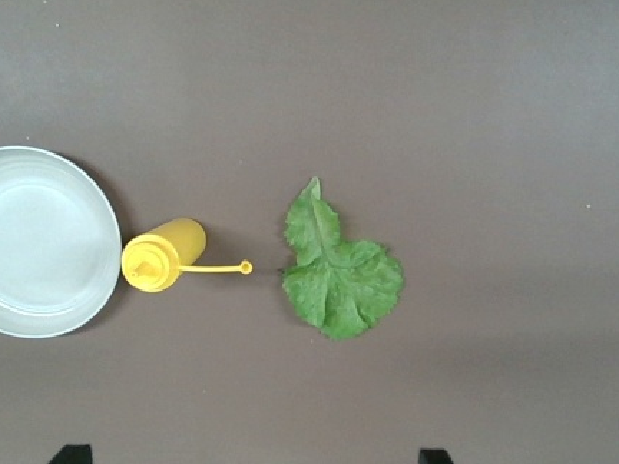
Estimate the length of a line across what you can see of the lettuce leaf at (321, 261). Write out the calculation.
Real size: about 14.2 cm
Edge pixels: (286, 224), (378, 320)
Size in the image = sqrt((378 - 286)^2 + (320 - 224)^2) = 133 px
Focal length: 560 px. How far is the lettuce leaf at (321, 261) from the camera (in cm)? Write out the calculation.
Distance = focal length * real size / size in the image = 560 * 14.2 / 133 = 59.8 cm
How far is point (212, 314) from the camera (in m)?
0.600
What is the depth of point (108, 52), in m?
0.548
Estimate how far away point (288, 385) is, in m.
0.615
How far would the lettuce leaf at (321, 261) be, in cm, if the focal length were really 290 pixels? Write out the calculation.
Distance = focal length * real size / size in the image = 290 * 14.2 / 133 = 31.0 cm
